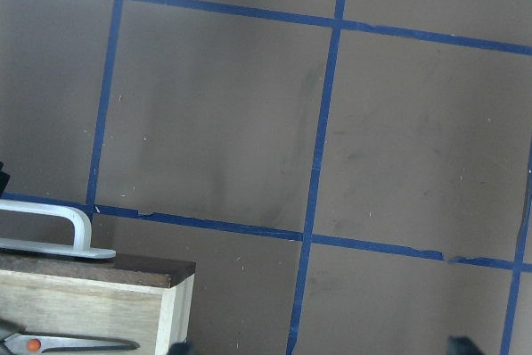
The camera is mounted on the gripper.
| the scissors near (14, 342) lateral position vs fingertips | 23 cm left. |
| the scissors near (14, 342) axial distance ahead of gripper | 15 cm. |
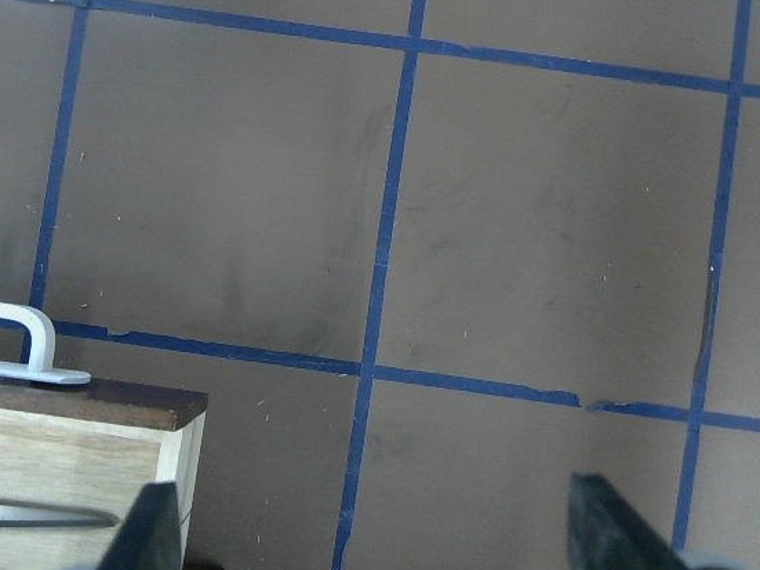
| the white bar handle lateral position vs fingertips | 15 cm left. |
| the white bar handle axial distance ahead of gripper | 14 cm. |
